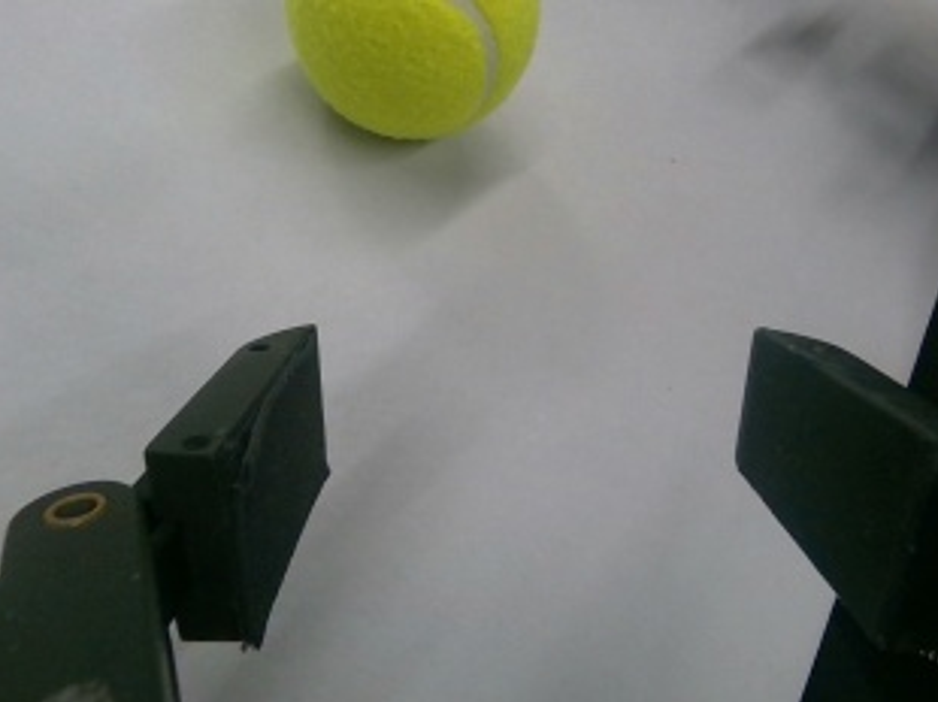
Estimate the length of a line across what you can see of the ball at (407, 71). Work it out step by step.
Actual size ≈ 5.7 cm
Edge pixels: (304, 71), (524, 71)
Size in pixels = 524 - 304 = 220 px
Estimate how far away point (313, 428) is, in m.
0.096
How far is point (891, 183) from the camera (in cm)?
29.2
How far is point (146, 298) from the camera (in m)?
0.149
